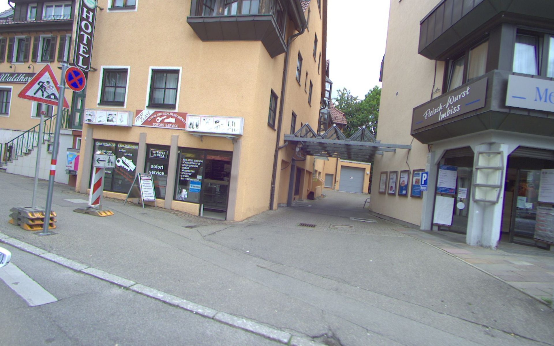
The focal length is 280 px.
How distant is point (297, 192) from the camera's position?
17.2 metres

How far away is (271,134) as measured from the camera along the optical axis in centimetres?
1080

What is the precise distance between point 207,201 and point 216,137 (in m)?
3.56

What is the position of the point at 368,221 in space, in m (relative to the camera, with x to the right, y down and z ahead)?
(3.58, 1.56, 11.32)

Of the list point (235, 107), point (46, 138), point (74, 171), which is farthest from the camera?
point (46, 138)

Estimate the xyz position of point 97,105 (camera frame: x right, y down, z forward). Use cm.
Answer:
(-648, -259, 1022)

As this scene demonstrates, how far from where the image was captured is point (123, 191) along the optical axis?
32.7ft

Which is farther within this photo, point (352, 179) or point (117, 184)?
point (352, 179)

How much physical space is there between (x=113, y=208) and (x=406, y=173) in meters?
10.1

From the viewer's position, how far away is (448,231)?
8960mm

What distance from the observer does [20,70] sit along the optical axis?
50.5 feet

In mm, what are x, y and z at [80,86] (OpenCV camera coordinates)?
(-3635, -1666, 5235)

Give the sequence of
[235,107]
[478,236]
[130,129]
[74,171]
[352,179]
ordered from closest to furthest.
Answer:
[478,236]
[235,107]
[130,129]
[74,171]
[352,179]

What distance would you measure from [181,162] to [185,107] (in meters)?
1.77

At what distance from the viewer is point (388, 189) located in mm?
12409

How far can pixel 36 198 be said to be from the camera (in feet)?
26.9

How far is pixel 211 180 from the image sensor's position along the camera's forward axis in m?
11.6

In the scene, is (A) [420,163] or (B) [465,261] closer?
(B) [465,261]

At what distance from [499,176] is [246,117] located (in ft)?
22.3

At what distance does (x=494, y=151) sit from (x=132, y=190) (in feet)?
33.1

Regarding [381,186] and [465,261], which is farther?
[381,186]

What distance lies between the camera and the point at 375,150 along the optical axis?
13321mm

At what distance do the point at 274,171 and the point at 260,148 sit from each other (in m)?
2.10
